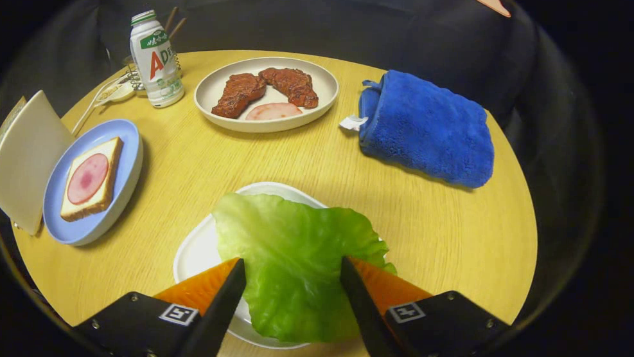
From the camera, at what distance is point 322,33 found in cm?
42.1

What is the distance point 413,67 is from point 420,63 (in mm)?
24

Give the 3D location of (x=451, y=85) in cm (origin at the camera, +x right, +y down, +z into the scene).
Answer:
(37.2, -28.2, 42.9)

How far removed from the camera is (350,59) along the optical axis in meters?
0.47

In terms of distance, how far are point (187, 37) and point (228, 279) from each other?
0.82 metres

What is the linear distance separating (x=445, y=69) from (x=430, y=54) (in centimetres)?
5.9

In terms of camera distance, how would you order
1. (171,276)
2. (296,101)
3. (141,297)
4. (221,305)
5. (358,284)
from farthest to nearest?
(296,101)
(171,276)
(358,284)
(221,305)
(141,297)

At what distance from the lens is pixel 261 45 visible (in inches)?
18.70

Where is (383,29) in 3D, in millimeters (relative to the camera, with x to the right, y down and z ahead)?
(180, -419, 374)

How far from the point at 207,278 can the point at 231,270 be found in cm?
1.8

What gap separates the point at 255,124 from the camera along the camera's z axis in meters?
0.23

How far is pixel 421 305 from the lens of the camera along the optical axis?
0.07 meters

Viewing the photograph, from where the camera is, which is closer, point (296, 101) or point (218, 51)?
point (296, 101)

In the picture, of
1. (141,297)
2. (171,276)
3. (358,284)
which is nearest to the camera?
(141,297)

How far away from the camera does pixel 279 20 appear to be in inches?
16.00

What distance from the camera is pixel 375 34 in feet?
1.28

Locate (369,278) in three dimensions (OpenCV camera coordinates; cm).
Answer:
(3.3, 6.9, 11.1)

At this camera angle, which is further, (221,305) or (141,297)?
(221,305)

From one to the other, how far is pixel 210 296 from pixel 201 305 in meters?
0.01

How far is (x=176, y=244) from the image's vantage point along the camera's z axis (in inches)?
6.76

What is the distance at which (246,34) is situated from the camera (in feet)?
1.47

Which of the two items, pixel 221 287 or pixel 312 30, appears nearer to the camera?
pixel 221 287

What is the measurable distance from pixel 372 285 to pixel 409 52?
1.859 ft
